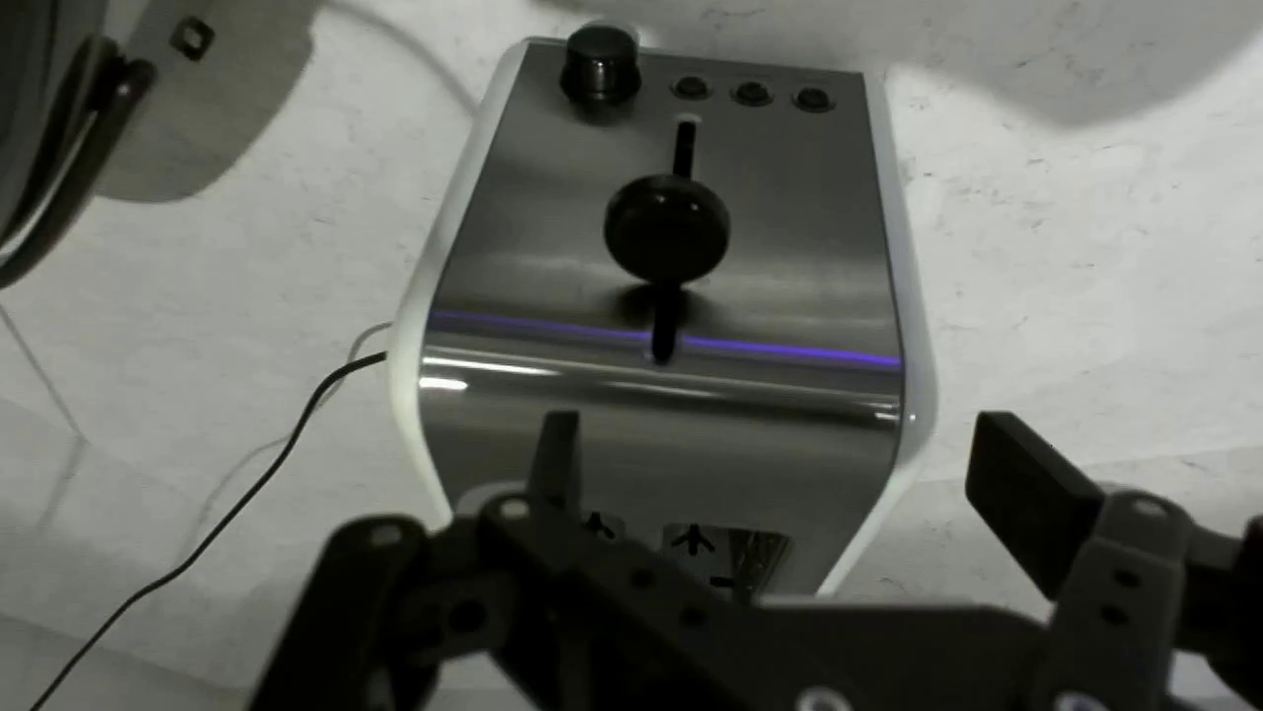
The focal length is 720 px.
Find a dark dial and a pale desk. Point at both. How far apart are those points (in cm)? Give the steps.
Dark dial: pixel (599, 66), depth ≈ 24.8 cm
Pale desk: pixel (1076, 276), depth ≈ 37.9 cm
Difference in the image plane ≈ 24.9 cm
Depth difference = 37.9 - 24.8 = 13.1 cm
Total distance = sqrt(difference in the image plane^2 + depth difference^2) = sqrt(24.9^2 + 13.1^2) = 28.1 cm
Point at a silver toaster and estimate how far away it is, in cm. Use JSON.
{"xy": [771, 297], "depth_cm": 20.8}
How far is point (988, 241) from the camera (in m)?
0.367
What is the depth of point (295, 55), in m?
0.326
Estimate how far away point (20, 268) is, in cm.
25.1
